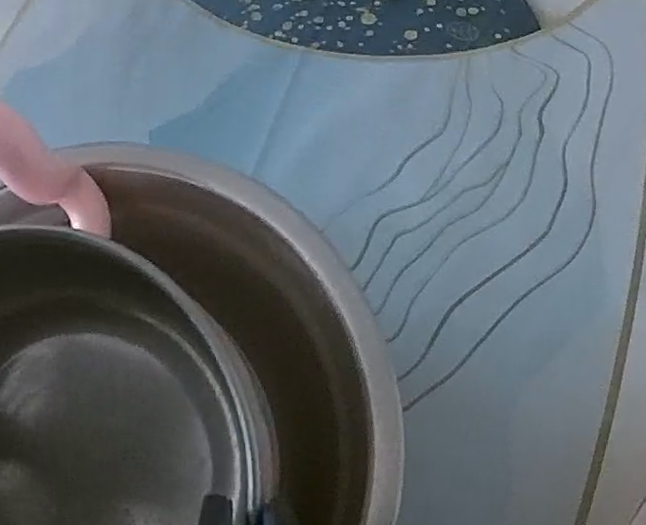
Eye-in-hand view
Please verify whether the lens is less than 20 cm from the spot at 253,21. No
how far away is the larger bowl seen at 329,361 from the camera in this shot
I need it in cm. 17 cm.
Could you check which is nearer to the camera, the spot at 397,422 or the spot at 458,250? The spot at 397,422 is closer to the camera.
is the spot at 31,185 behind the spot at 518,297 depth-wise No
